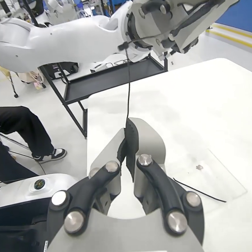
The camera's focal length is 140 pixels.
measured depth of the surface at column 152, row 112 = 41.3 centimetres
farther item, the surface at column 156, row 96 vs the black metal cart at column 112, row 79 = the black metal cart at column 112, row 79
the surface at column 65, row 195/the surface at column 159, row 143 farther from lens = the surface at column 159, row 143
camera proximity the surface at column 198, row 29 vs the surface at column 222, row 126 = the surface at column 198, row 29
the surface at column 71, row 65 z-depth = 178.1 centimetres
